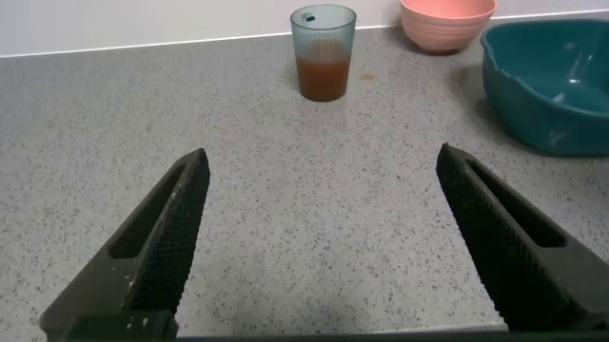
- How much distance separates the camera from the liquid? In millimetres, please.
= 398
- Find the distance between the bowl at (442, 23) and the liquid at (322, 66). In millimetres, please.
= 216
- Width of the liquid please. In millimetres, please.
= 69
